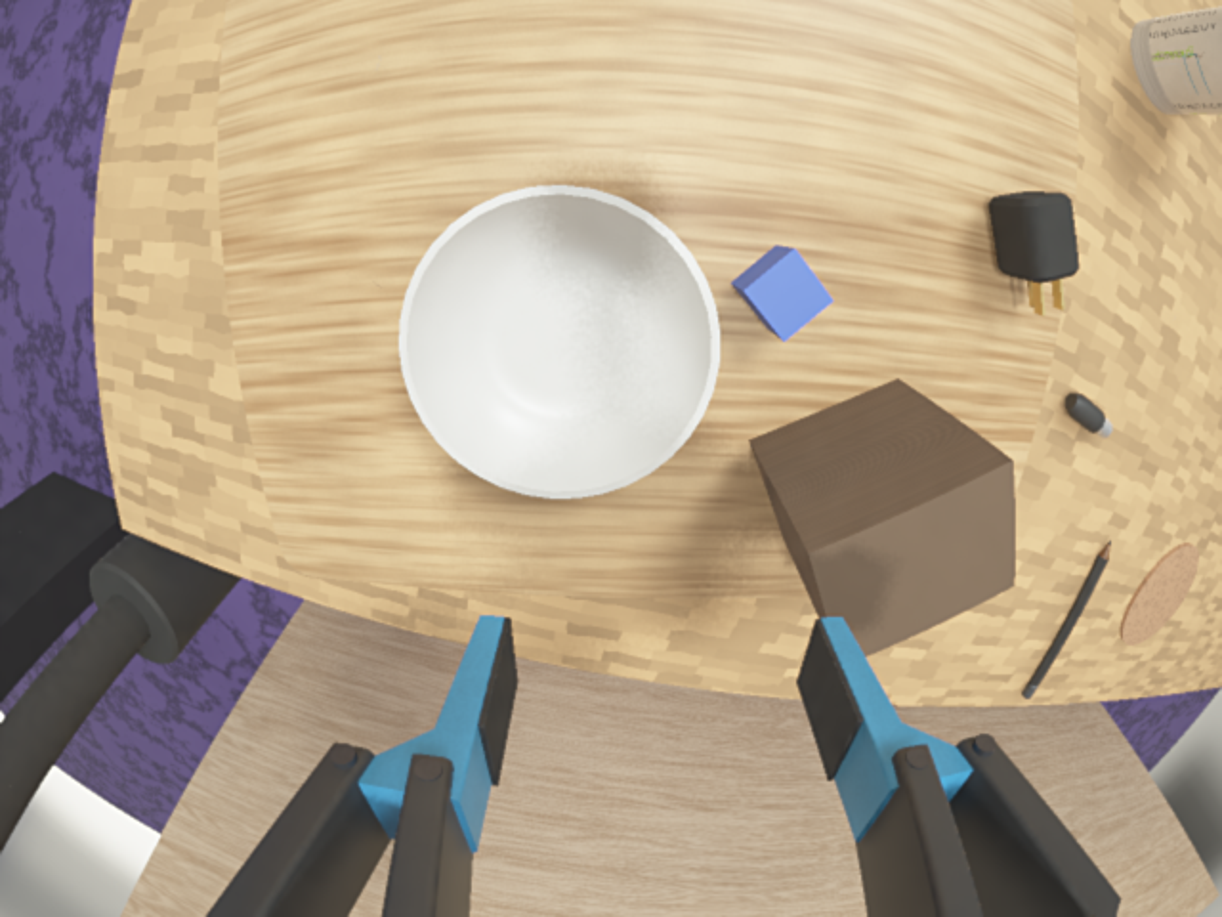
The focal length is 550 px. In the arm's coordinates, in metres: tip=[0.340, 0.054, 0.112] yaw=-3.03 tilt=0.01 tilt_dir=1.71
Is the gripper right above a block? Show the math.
Block: pixel (892, 512)
Where the gripper would land: (645, 466)
Error right in the picture ~ 0.071 m
Error up in the picture ~ 0.013 m, after correcting for the viewing angle (in raw pixels, the point is below the landing spot)
Picture right, in the arm's axes = (cos(yaw), sin(yaw)) = (cos(-3.03), sin(-3.03)) = (-0.994, -0.111)
Picture up, in the arm's axes = (-sin(yaw), cos(yaw)) = (0.111, -0.994)
Move = error right * picture right + error up * picture up = 0.071 * (-0.994, -0.111) + 0.013 * (0.111, -0.994) = (-0.069, -0.021) m
New position = tip + move = (0.340, 0.054) + (-0.069, -0.021) = (0.271, 0.033) m
Length of the move = sqrt((-0.069)**2 + (-0.021)**2) = 0.072 m
Lined up (within 0.02 m)? 0.072 >= 0.02, so no
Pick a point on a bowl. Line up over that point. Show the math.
Bowl: pixel (560, 342)
Where the gripper would land: (645, 466)
Error right in the picture ~ -0.035 m
Error up in the picture ~ 0.041 m
Picture right, in the arm's axes = (cos(yaw), sin(yaw)) = (cos(-3.03), sin(-3.03)) = (-0.994, -0.111)
Picture up, in the arm's axes = (-sin(yaw), cos(yaw)) = (0.111, -0.994)
Move = error right * picture right + error up * picture up = -0.035 * (-0.994, -0.111) + 0.041 * (0.111, -0.994) = (0.039, -0.037) m
New position = tip + move = (0.340, 0.054) + (0.039, -0.037) = (0.379, 0.017) m
Length of the move = sqrt(0.039**2 + (-0.037)**2) = 0.054 m
Already lined up (within 0.02 m)? 0.054 >= 0.02, so no
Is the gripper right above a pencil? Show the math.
Pencil: pixel (1068, 621)
Where the gripper would land: (645, 466)
Error right in the picture ~ 0.307 m
Error up in the picture ~ -0.123 m
Picture right, in the arm's axes = (cos(yaw), sin(yaw)) = (cos(-3.03), sin(-3.03)) = (-0.994, -0.111)
Picture up, in the arm's axes = (-sin(yaw), cos(yaw)) = (0.111, -0.994)
Move = error right * picture right + error up * picture up = 0.307 * (-0.994, -0.111) + (-0.123) * (0.111, -0.994) = (-0.319, 0.088) m
New position = tip + move = (0.340, 0.054) + (-0.319, 0.088) = (0.021, 0.142) m
Length of the move = sqrt((-0.319)**2 + 0.088**2) = 0.331 m
Lined up (within 0.02 m)? 0.331 >= 0.02, so no
